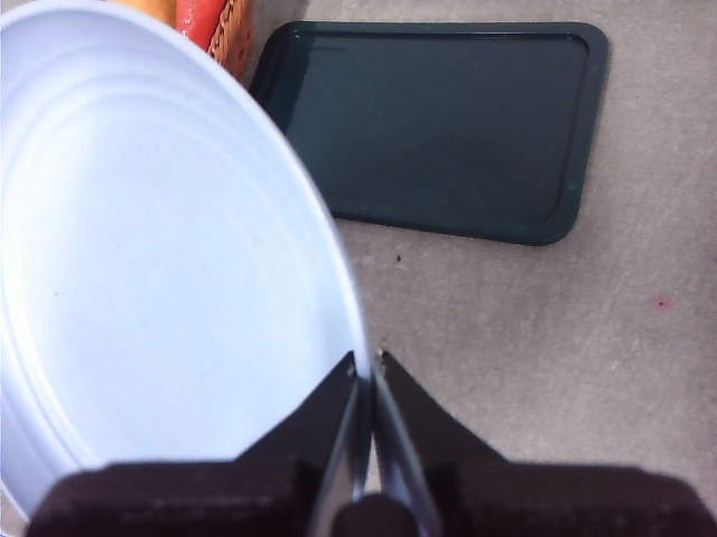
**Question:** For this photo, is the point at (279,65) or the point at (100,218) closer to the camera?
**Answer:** The point at (100,218).

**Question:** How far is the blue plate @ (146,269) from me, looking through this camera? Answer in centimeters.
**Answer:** 17.2 centimeters.

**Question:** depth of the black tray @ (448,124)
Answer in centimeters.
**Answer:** 36.3 centimeters.

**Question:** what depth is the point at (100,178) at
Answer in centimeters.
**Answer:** 17.0 centimeters.

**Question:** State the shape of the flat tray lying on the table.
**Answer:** Rectangular with rounded corners

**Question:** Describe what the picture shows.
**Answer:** A gripper holds a pale plate by its rim above a grey surface, with a dark tray lying flat nearby and part of a woven basket with red and orange items at the top edge.

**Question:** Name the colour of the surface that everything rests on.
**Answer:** Brownish grey

